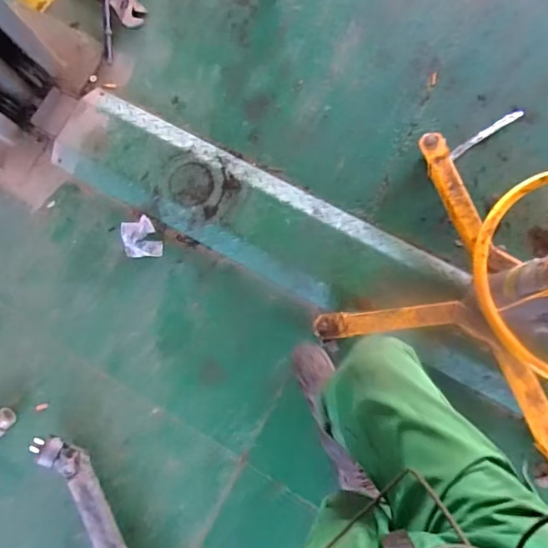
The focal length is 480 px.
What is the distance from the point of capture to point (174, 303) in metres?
1.319

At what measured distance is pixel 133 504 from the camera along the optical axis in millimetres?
1263

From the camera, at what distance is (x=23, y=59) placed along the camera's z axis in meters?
1.314

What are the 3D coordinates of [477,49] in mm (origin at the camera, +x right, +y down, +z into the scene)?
(578, -637, 1337)

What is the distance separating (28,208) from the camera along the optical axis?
53.53 inches

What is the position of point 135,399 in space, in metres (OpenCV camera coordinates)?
(-0.365, 0.331, 1.292)

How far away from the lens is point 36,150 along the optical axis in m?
1.399

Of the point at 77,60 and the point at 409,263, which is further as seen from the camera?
the point at 77,60

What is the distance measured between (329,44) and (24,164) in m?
0.943

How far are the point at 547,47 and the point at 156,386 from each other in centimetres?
140.0

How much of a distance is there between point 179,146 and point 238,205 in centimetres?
24.7

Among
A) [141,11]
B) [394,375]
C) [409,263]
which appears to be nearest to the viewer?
[394,375]

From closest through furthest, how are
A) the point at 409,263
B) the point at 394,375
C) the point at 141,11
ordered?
the point at 394,375 → the point at 409,263 → the point at 141,11

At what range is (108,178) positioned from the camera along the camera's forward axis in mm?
1334

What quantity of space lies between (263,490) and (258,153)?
89.7cm

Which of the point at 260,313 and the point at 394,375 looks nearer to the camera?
the point at 394,375

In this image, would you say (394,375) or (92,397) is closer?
(394,375)

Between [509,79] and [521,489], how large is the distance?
1167mm

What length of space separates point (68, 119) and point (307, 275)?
82.1 centimetres

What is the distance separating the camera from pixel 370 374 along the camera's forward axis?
68.5 cm

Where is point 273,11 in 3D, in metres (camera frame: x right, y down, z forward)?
(-0.003, -0.785, 1.412)

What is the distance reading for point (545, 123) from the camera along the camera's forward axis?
1.302 meters

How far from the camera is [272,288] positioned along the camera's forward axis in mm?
1325
